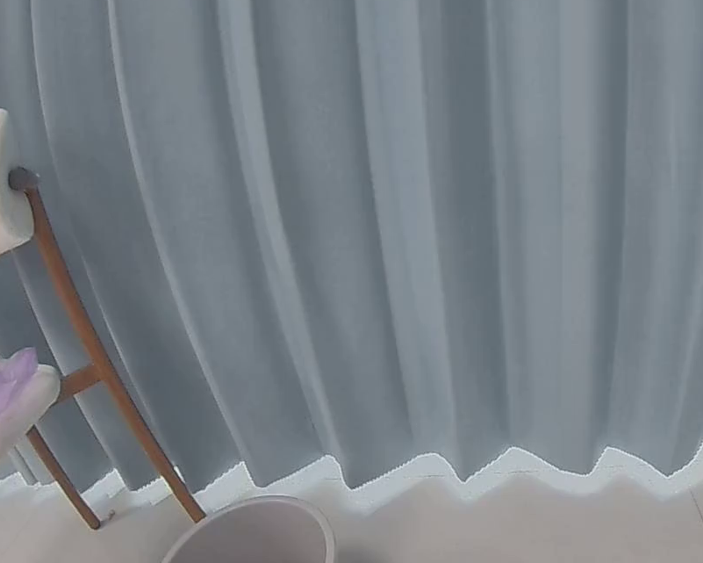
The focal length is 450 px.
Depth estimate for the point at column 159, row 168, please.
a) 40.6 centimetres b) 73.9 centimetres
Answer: b)
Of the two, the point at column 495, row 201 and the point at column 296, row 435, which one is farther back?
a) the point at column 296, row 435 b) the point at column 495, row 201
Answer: a)
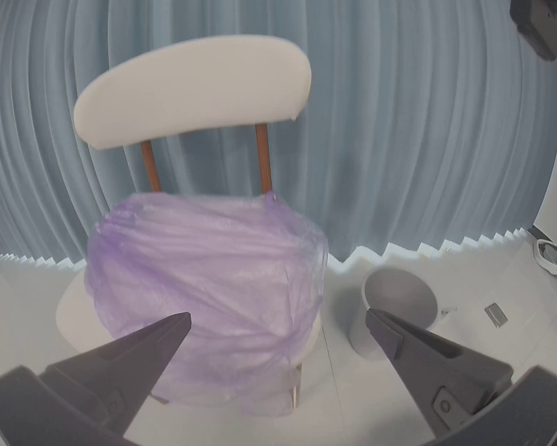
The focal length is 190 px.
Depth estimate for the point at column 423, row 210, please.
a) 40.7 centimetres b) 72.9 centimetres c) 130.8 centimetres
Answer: b)
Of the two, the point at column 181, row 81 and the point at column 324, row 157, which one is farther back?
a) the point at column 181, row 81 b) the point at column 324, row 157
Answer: b)
